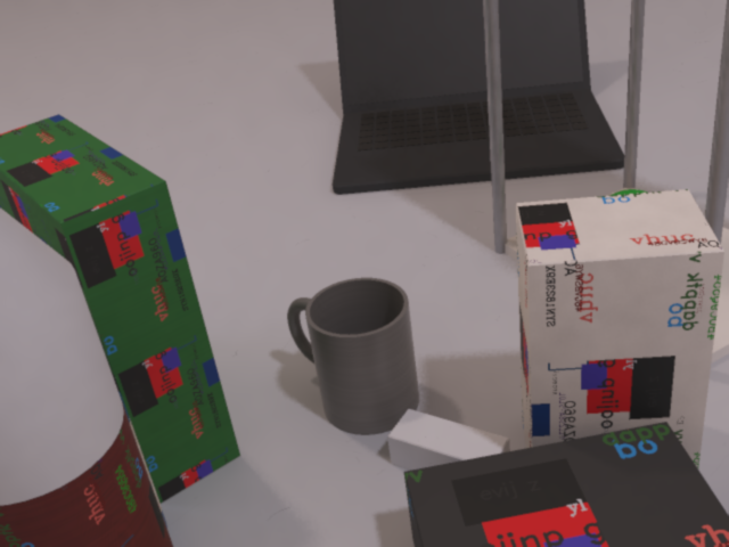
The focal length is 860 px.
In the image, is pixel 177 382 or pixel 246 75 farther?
pixel 246 75

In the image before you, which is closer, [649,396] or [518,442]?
[649,396]

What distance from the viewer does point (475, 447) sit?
54.8 centimetres

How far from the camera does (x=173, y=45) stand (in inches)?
59.11

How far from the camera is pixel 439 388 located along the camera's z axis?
64.1cm

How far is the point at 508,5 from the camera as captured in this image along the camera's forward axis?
107.3 cm

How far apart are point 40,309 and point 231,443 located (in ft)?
0.885

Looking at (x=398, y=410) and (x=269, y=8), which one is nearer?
(x=398, y=410)

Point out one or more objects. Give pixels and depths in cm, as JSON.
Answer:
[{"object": "laptop", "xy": [442, 94], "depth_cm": 108.5}, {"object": "mug", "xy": [360, 364], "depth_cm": 57.3}, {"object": "box", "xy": [127, 290], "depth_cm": 50.0}]

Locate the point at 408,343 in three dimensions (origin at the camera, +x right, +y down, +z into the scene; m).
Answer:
(0.030, 0.048, 0.591)

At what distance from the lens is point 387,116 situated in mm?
1071

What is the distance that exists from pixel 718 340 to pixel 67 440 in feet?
1.545

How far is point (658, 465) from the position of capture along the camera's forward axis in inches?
18.60

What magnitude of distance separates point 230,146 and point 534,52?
0.400 metres

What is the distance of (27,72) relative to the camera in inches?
57.82

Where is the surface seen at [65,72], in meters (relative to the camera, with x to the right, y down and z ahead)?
(-0.504, -0.339, 1.442)

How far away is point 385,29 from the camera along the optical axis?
1.088 meters

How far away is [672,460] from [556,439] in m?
0.069
